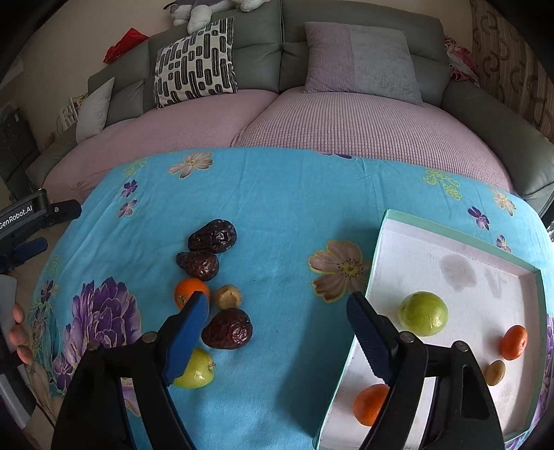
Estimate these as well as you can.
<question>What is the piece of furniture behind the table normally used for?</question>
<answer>Sitting and relaxing</answer>
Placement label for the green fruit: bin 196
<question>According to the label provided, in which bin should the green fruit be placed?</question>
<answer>Bin 196</answer>
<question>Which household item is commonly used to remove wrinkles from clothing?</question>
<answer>An iron</answer>
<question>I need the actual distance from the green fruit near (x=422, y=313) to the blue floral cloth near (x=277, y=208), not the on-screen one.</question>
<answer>0.200 meters</answer>
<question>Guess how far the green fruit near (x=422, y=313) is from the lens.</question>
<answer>0.130 meters</answer>
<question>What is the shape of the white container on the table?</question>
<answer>The white container is rectangular.</answer>
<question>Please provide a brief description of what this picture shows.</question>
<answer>Black gripper arms extend over a table with a blue floral cloth, on which several fruits and a white container holding more fruits are placed, with a cushioned sofa behind it.</answer>
